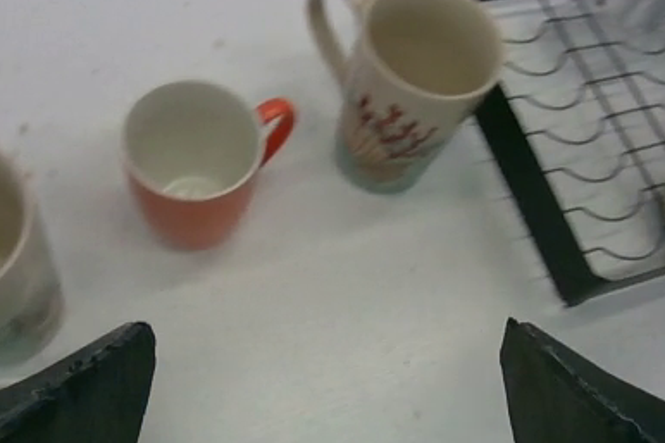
What gripper opening do I need for the orange mug at column 197, row 145?
8.3 cm.
Guess how far the orange mug at column 197, row 145 is from the lens.
43.1 cm.
Looking at this photo, what's the depth of the taller patterned mug at column 426, row 59?
46.2 cm.
